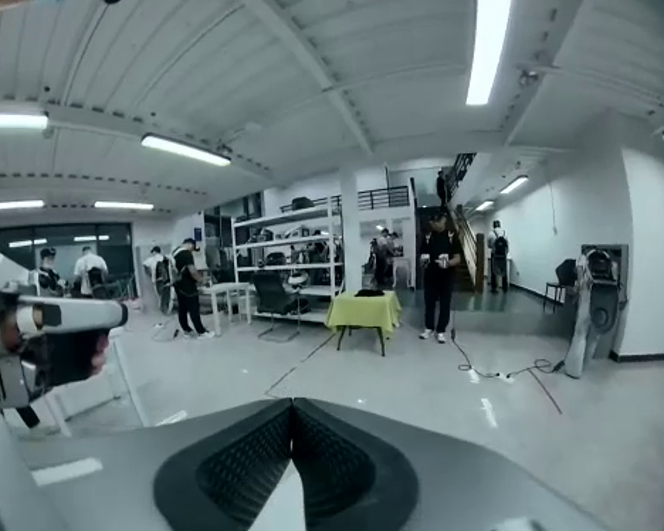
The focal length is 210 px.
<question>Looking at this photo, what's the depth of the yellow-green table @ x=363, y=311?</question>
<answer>10.1 feet</answer>
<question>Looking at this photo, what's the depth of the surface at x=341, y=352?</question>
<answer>10.6 feet</answer>
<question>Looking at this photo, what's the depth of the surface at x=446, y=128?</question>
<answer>12.3 feet</answer>
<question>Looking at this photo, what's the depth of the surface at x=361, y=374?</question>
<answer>8.5 feet</answer>
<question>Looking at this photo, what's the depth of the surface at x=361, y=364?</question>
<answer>9.4 feet</answer>
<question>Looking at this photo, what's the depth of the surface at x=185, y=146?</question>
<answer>8.7 feet</answer>
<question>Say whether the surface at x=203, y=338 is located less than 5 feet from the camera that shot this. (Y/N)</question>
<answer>N</answer>
